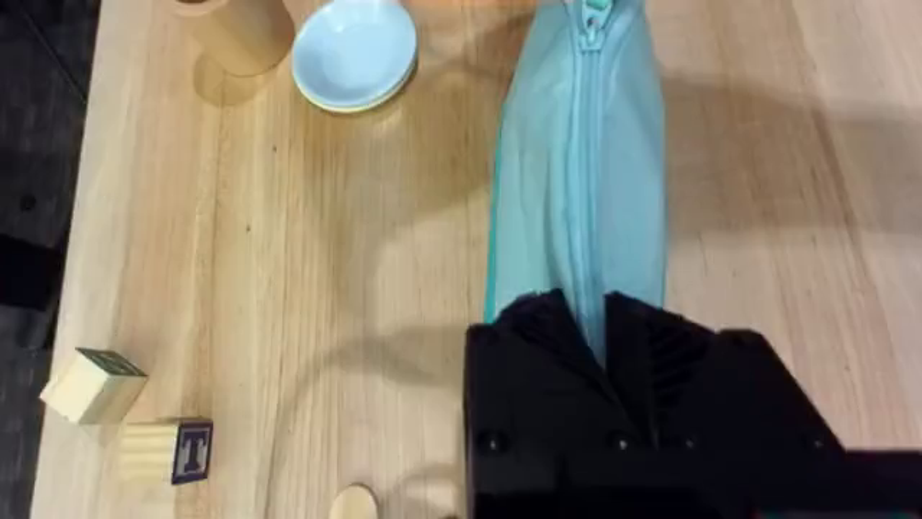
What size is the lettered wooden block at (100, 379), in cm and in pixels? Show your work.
Real size ≈ 4.2 cm
Edges: (71, 421), (118, 354)
Size in pixels = sqrt((118 - 71)^2 + (421 - 354)^2) = 82 px
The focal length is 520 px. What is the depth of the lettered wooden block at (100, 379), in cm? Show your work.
Depth = focal length * real size / size in pixels = 520 * 4.2 / 82 = 26.6 cm
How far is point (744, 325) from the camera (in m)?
0.260
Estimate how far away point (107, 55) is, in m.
0.368
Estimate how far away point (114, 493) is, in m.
0.285
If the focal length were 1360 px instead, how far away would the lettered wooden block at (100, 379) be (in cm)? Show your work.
Depth = focal length * real size / size in pixels = 1360 * 4.2 / 82 = 69.7 cm
